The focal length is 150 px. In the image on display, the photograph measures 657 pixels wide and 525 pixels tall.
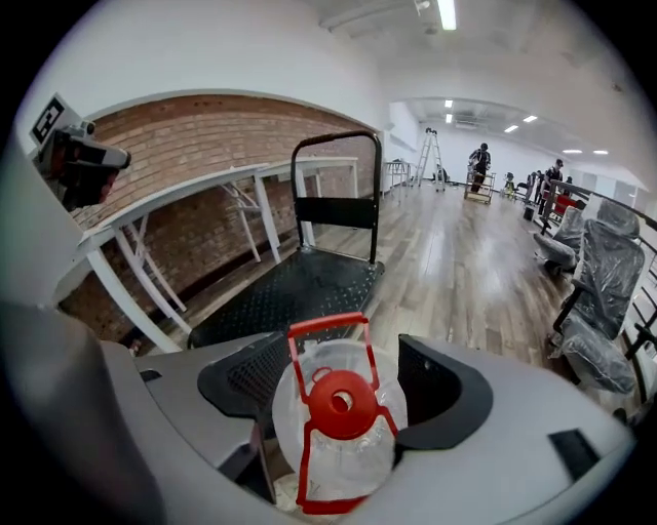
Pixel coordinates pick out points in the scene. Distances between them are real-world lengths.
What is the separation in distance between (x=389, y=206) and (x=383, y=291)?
2032 millimetres

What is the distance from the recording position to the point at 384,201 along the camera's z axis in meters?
2.815

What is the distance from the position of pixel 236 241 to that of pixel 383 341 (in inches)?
51.99

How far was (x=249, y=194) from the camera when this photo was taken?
1184mm

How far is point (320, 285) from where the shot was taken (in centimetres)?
73.6

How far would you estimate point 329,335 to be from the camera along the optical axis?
20.94 inches

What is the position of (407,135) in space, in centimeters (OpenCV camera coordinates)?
(222.4, -385.7, 371.0)

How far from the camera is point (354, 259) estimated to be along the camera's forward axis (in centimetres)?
89.0

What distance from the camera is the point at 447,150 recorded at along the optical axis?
3.952 m

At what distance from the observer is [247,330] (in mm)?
541

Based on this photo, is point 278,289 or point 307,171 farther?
point 307,171

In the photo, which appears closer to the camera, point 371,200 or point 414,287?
point 371,200

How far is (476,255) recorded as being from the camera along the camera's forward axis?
3.574ft

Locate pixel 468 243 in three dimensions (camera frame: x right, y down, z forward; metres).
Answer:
(1.361, -0.183, 1.277)

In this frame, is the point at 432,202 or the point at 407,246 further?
the point at 432,202

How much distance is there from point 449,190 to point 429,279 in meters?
4.952

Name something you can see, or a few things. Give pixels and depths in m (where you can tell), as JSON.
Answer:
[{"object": "black bumpy cart", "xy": [299, 292], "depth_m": 0.709}, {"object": "brick wall", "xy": [206, 134]}, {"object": "jug", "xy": [339, 432]}]

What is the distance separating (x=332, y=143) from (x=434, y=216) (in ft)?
5.815
